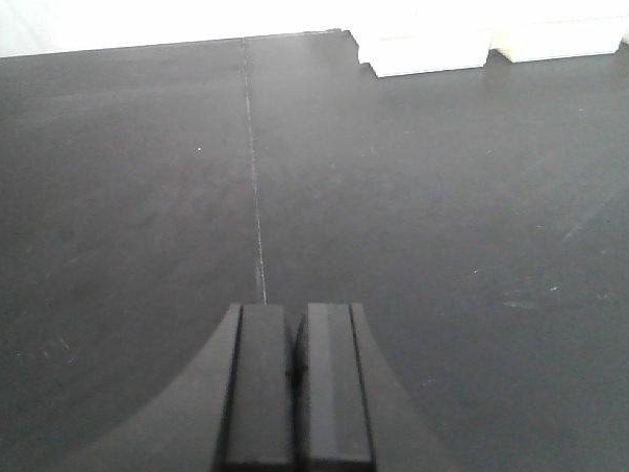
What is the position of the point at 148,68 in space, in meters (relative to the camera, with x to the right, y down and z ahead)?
(-0.215, -0.217, 0.652)

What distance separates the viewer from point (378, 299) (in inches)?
12.34

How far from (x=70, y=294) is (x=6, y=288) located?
0.147ft

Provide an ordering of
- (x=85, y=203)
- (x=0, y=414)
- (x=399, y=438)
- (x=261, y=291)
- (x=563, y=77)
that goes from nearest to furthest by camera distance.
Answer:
1. (x=399, y=438)
2. (x=0, y=414)
3. (x=261, y=291)
4. (x=85, y=203)
5. (x=563, y=77)

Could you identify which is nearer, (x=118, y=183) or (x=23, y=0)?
(x=118, y=183)

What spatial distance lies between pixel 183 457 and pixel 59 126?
0.540 meters

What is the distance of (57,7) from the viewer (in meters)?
0.670

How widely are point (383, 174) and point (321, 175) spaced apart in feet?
0.169

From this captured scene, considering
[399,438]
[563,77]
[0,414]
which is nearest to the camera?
[399,438]

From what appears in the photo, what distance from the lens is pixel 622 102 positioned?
505 millimetres

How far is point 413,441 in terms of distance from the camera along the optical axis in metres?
0.073

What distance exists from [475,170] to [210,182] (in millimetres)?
217

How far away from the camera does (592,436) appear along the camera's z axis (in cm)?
24.3

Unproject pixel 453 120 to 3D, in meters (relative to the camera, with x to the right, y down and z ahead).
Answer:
(0.132, -0.110, 0.490)

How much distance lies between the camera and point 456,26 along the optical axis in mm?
551

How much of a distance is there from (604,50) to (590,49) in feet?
0.058

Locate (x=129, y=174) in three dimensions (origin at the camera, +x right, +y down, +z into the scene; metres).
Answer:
(-0.162, -0.054, 0.444)

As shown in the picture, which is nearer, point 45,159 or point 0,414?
point 0,414

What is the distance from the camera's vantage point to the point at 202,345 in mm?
293

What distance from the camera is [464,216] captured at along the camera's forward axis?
37.3cm

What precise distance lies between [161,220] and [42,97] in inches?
12.68

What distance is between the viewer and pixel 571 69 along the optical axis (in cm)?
57.3

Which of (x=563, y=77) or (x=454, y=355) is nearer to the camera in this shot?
(x=454, y=355)
